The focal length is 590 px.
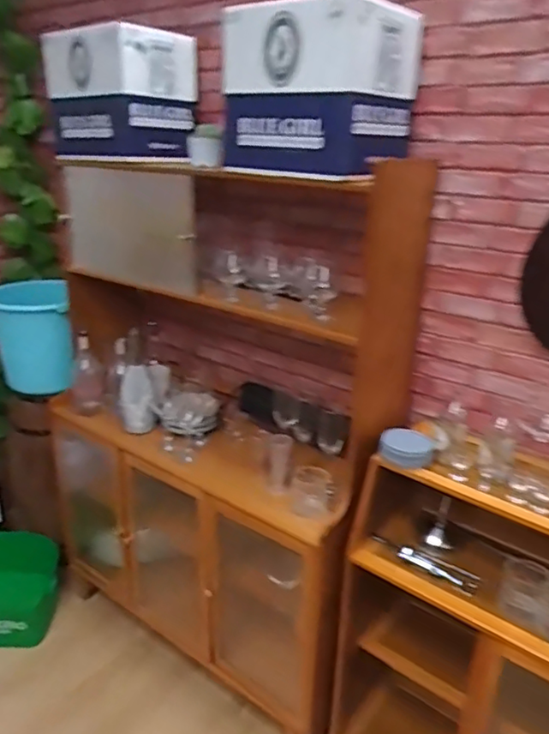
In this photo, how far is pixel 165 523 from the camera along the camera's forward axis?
158.0 cm

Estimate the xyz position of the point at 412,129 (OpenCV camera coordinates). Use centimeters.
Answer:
(27.5, -47.3, 118.7)

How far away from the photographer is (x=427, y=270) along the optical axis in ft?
4.12

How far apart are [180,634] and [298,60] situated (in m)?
1.39

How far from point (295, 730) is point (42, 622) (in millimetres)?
798

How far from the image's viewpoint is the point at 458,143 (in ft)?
3.78

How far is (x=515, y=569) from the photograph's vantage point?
1.08m

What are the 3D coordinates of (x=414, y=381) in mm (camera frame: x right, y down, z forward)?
(314, 32, 1325)

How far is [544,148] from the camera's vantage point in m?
1.07

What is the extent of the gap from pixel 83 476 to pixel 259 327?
765 mm

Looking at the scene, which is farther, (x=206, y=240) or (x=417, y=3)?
(x=206, y=240)

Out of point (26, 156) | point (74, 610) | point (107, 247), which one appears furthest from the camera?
point (26, 156)

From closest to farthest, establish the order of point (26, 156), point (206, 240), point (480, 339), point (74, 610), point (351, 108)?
point (351, 108), point (480, 339), point (206, 240), point (74, 610), point (26, 156)

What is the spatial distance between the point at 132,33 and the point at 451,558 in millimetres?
1376

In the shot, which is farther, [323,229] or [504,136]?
[323,229]

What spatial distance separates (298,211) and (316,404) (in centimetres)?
46.5

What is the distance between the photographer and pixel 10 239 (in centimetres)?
203.7

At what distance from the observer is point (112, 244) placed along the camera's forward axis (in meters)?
1.56

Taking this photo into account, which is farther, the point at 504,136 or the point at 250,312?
the point at 250,312

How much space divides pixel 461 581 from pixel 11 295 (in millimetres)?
1425

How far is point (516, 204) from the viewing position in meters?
1.10

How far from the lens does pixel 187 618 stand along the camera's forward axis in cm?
154.3

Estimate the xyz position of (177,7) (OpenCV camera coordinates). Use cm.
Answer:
(-25.5, -94.8, 158.7)
